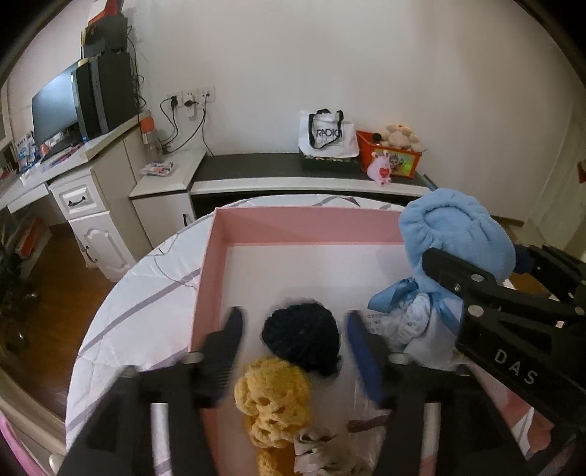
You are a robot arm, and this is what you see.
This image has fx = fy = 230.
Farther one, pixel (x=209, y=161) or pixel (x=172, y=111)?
Probably pixel (x=209, y=161).
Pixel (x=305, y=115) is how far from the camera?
89.0 centimeters, roughly.
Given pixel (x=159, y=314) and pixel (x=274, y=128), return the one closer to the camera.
That's pixel (x=159, y=314).
